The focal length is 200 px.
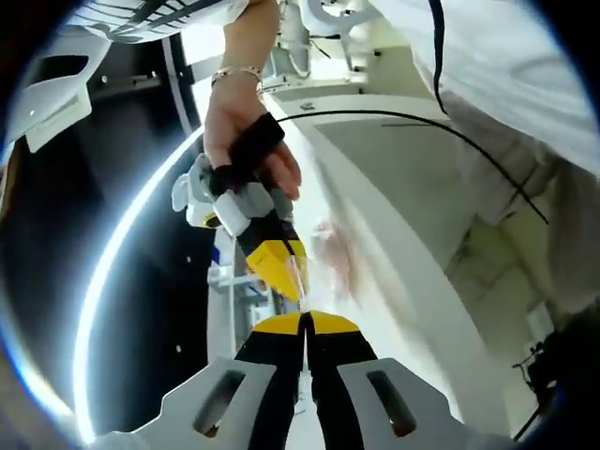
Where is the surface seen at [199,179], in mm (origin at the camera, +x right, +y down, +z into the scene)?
(-104, -46, 178)

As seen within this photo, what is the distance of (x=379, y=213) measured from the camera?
5.23 inches

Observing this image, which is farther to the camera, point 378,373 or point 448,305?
point 448,305

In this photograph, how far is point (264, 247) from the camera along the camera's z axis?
0.506 feet

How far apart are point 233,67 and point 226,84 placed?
0.97 inches

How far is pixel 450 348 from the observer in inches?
2.49

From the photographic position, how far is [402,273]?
9.9 centimetres

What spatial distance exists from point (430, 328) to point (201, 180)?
21.8 cm

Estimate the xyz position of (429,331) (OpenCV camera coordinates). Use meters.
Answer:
(0.063, 0.053, 0.074)

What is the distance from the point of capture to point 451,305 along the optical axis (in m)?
0.079

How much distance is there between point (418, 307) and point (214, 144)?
20.9 cm

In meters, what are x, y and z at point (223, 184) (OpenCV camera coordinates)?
(-0.069, -0.036, 0.162)

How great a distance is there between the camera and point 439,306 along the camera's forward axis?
8.1cm

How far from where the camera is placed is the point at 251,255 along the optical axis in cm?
15.7

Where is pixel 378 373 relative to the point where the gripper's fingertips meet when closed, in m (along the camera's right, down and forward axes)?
(0.029, 0.001, -0.073)

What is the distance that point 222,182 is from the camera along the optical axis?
16.3 cm

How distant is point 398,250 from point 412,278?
0.066 ft

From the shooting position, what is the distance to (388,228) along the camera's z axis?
123 mm

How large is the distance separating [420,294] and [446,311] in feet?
0.062

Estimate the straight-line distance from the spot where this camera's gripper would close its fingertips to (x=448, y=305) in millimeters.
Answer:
93
